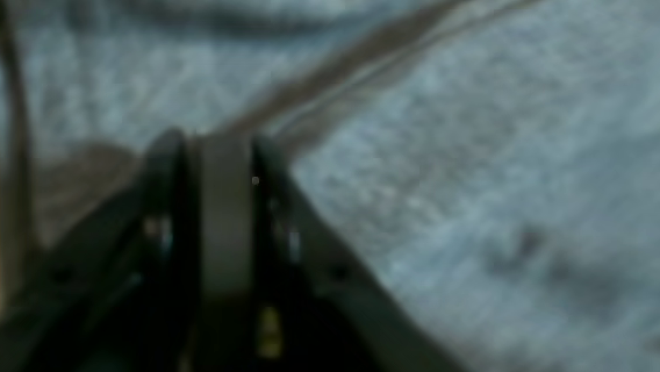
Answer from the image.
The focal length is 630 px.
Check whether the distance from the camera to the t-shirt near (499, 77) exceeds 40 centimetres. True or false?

false

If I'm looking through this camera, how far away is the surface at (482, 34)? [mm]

About 171 millimetres from the camera.

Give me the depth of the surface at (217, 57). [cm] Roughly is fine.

Estimated at 15 centimetres.

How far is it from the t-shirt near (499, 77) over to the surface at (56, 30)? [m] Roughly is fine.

About 0.11 metres apart.

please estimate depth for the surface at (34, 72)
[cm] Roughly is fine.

The camera is 13 centimetres from the surface at (34, 72).

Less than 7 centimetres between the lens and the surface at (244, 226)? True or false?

false

